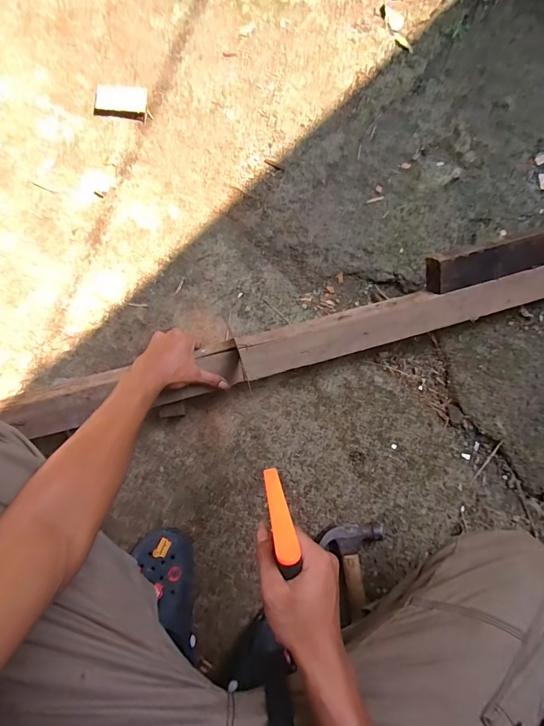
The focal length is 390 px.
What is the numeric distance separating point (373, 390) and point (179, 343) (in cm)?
36.6

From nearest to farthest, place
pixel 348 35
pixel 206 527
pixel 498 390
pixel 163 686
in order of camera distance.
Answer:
pixel 163 686 < pixel 206 527 < pixel 498 390 < pixel 348 35

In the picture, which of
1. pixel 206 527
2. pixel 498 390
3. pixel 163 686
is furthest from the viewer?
pixel 498 390

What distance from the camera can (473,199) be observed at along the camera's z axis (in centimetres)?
79.9

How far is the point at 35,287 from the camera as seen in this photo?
0.72 m

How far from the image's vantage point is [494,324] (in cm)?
76.0

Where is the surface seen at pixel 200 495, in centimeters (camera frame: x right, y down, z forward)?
(-12.3, 22.8, 66.5)

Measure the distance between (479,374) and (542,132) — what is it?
1.851ft

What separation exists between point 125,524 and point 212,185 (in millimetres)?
664

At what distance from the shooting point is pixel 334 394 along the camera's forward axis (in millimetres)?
711

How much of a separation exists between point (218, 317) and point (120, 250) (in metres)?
0.23

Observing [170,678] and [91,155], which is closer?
[170,678]

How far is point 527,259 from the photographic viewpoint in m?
0.66

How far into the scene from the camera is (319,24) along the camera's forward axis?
2.846 feet

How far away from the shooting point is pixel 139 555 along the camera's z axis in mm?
601

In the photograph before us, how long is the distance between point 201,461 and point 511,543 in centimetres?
46.6

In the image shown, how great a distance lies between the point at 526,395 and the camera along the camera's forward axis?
73.3cm

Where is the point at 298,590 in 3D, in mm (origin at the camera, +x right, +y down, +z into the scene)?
(25, 208, 352)

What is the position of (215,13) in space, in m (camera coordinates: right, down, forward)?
(-0.126, -0.786, 0.866)

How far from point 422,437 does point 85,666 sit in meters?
0.58

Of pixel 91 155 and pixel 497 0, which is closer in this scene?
pixel 91 155

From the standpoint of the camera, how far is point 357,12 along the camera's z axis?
2.922 ft

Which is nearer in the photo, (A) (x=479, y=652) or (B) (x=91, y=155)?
(A) (x=479, y=652)
